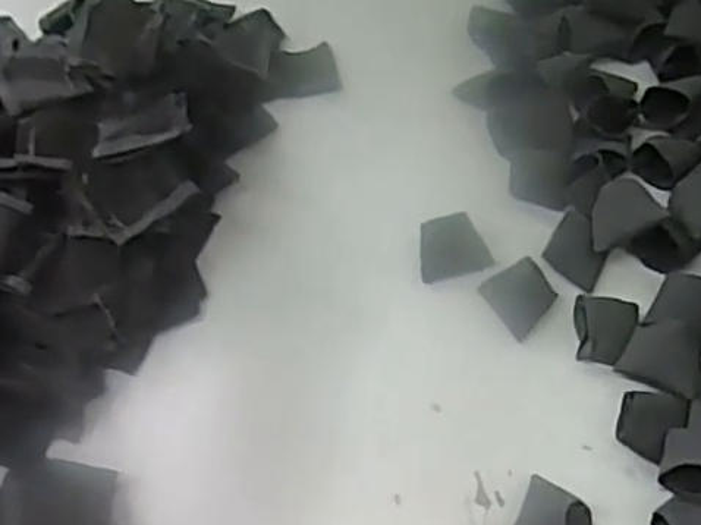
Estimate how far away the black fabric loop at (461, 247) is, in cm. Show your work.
Endpoints: (421, 275), (493, 257)
Real span: about 4.4 cm
Apparent span = sqrt((493 - 421)^2 + (275 - 257)^2) = 74 px
Focal length: about 860 px
Distance from the camera = focal length * real span / apparent span = 860 * 4.4 / 74 = 51.1 cm
